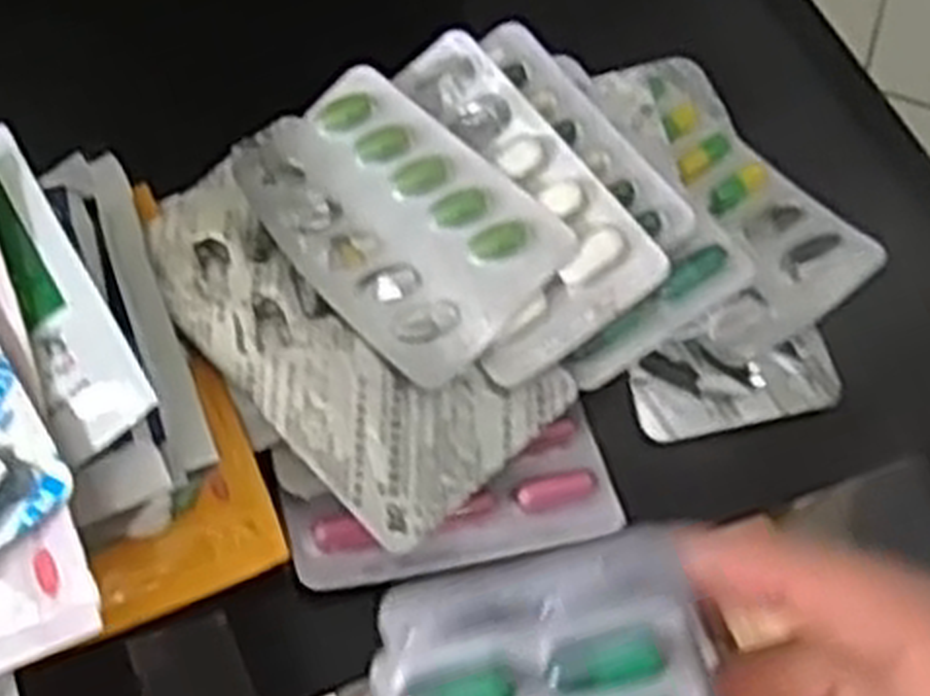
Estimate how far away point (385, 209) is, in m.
0.32
